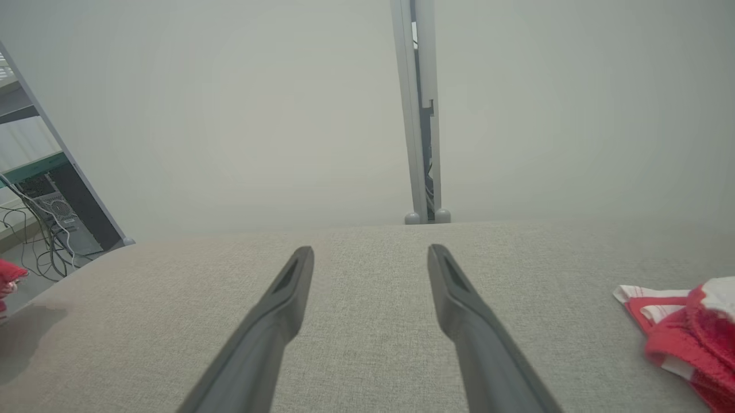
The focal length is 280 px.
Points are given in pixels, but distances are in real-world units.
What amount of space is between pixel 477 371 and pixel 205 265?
454mm

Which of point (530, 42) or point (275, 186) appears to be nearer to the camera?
point (530, 42)

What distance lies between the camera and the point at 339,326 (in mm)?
273

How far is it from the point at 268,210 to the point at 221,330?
54.4 cm

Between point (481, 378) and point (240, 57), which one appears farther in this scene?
point (240, 57)

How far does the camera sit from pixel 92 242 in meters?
1.433

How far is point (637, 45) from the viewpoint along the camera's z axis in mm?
471

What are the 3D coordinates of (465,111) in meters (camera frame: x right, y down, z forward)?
(0.207, -0.250, 0.592)

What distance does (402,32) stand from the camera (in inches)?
21.14

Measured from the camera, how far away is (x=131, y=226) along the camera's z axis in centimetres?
92.0

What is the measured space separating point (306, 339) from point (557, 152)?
0.627 metres

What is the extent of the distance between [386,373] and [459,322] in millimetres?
171

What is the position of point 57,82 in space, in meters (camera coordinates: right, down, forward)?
(-0.803, -0.385, 0.689)

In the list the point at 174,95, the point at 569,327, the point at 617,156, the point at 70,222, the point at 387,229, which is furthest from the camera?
the point at 70,222

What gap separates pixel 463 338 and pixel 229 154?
78.7 centimetres

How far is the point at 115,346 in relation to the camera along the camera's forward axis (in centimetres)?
30.4

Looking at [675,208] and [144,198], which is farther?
[144,198]

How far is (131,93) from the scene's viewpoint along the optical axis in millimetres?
681

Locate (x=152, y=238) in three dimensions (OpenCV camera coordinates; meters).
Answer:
(-0.710, 0.027, 0.927)

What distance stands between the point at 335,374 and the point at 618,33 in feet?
2.293

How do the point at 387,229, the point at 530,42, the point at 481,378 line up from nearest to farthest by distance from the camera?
the point at 481,378 < the point at 387,229 < the point at 530,42

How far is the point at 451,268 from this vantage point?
0.307 feet

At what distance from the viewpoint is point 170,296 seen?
0.365 meters
